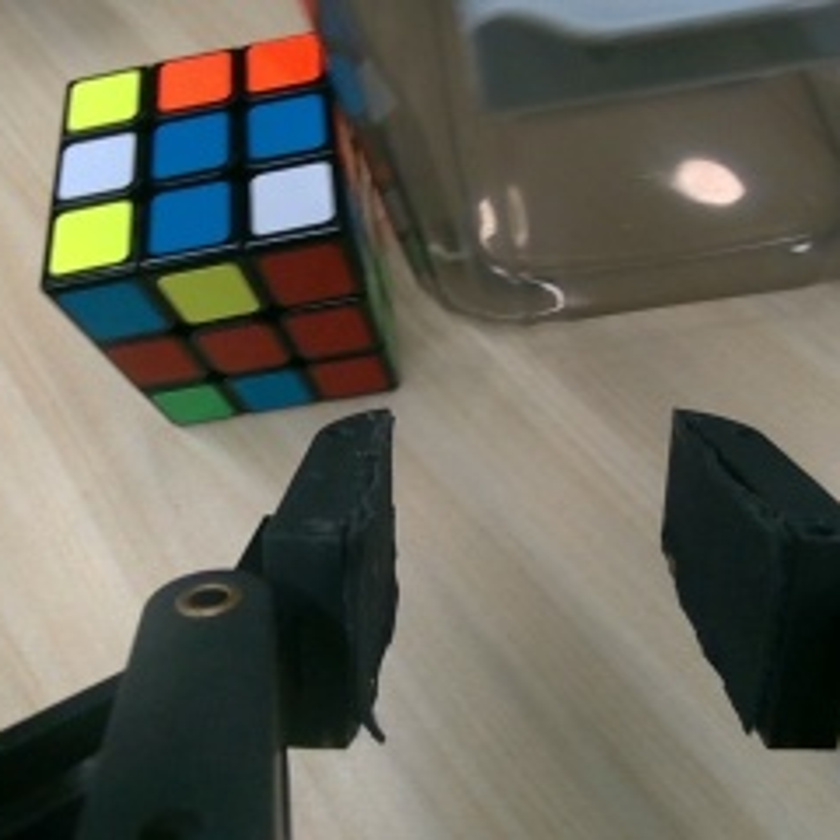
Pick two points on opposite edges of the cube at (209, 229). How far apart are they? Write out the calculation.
Actual span: about 7.4 cm
Edges: (180, 62), (241, 410)
Span in the image = sqrt((241 - 180)^2 + (410 - 62)^2) = 353 px
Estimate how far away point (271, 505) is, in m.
0.17
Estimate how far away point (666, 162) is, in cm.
13.1
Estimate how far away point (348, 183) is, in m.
0.14
